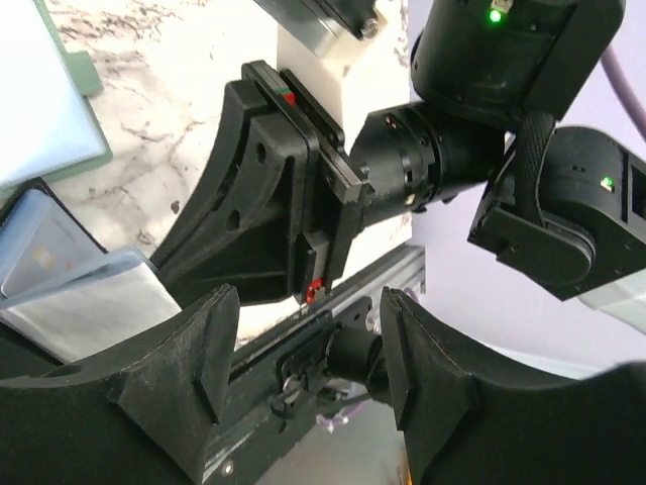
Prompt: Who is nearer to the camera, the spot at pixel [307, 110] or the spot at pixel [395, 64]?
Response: spot at pixel [307, 110]

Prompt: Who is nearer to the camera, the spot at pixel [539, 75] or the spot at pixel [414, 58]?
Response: spot at pixel [539, 75]

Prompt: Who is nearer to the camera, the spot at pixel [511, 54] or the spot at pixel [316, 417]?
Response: spot at pixel [511, 54]

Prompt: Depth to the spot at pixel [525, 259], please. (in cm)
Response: 19.1

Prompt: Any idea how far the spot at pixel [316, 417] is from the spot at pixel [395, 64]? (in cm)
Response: 49.3

